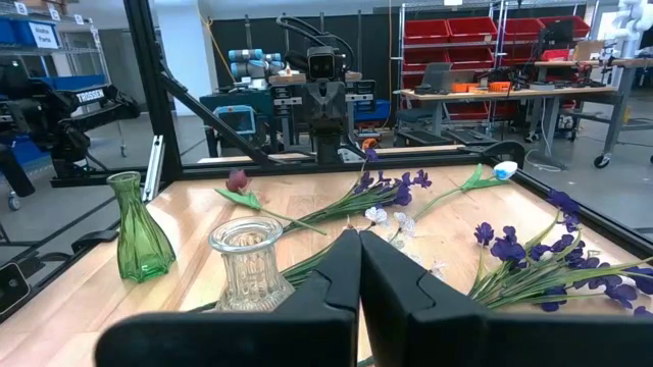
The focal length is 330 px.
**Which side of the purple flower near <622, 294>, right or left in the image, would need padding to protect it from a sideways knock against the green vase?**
left

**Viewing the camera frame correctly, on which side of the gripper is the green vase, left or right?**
left

